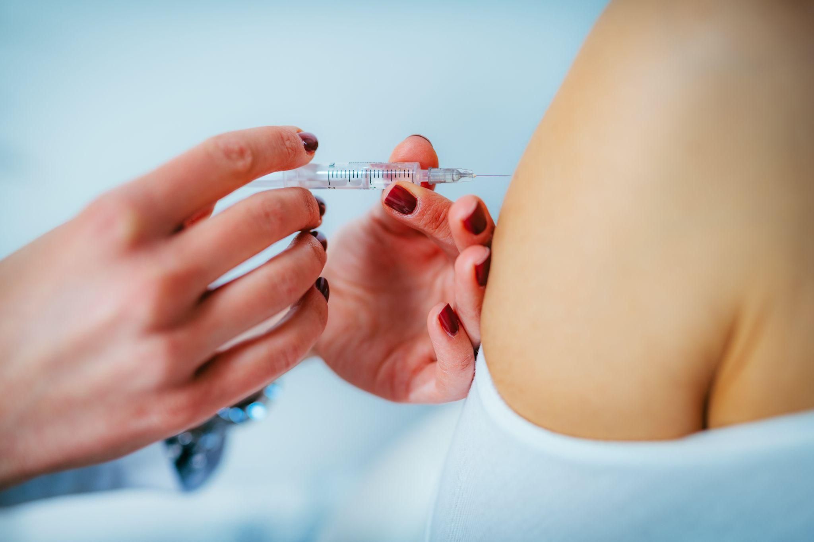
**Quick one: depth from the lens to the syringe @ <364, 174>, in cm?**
24 cm

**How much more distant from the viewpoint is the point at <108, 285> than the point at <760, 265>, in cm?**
3 cm

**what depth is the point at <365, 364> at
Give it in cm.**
29 cm

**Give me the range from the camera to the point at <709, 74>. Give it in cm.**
15 cm

